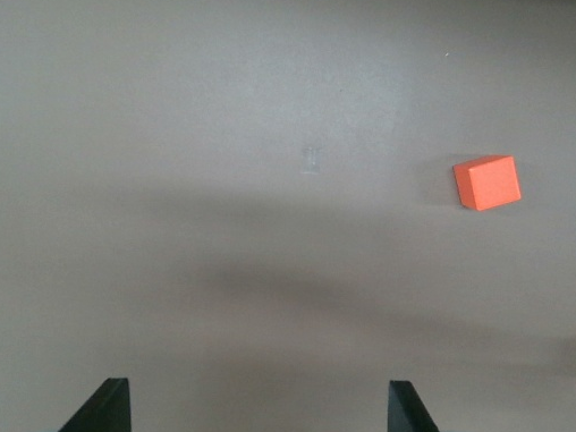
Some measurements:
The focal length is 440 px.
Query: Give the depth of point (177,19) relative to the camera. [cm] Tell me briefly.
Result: Measured from the camera, point (177,19) is 50.0 centimetres away.
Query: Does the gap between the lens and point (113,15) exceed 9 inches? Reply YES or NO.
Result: YES
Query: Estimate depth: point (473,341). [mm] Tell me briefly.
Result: Point (473,341) appears at a camera distance of 556 millimetres.
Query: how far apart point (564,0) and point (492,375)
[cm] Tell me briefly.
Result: Point (492,375) lies at a distance from point (564,0) of about 45.6 centimetres.
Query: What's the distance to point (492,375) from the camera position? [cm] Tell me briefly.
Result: From the viewpoint of this photo, point (492,375) is 56.2 centimetres away.
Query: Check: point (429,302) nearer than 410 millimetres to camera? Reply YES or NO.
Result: NO
